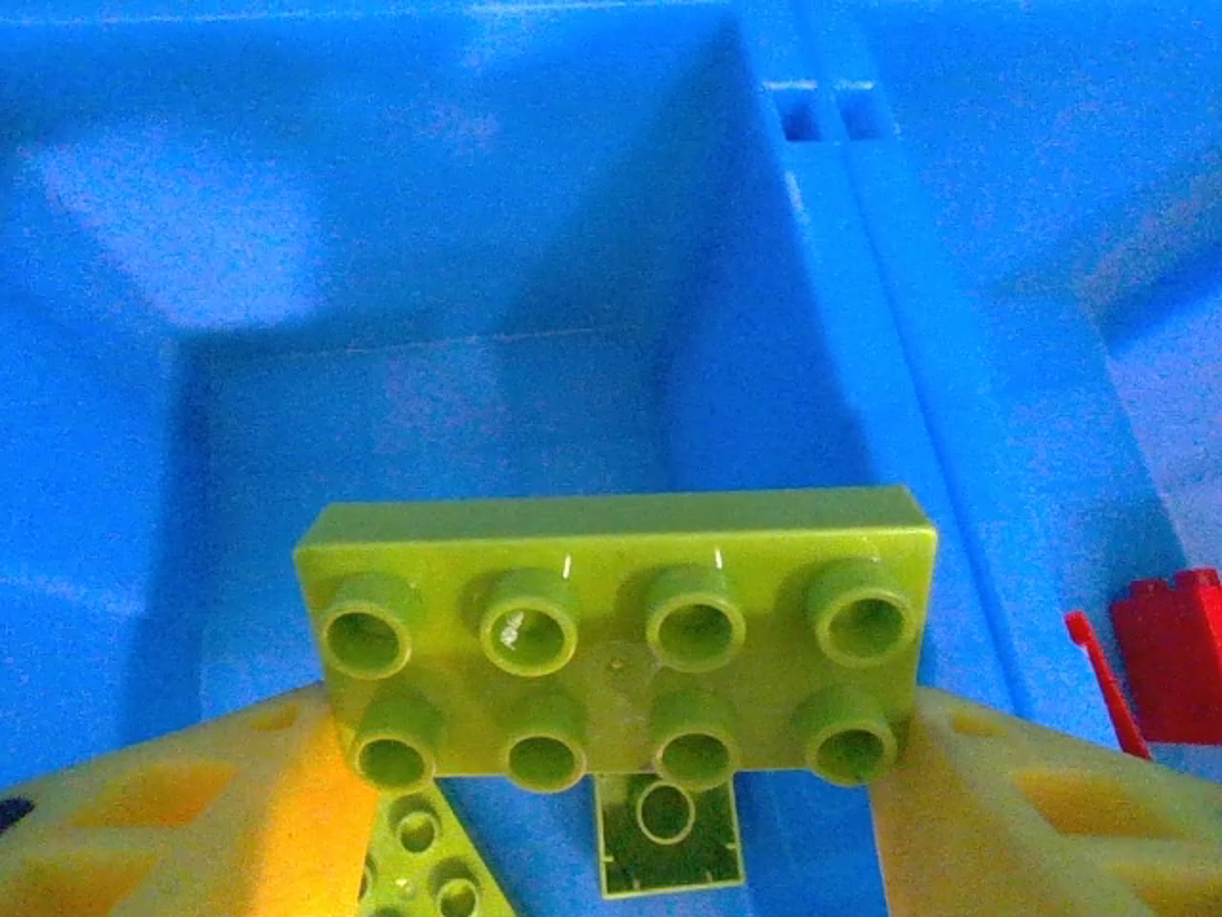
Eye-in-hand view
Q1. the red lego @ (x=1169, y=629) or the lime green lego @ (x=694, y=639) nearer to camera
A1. The lime green lego is closer.

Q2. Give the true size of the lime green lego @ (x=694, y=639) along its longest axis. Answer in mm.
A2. Roughly 60 mm at its longest.

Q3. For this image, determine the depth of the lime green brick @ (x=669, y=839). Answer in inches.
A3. 6.4 in.

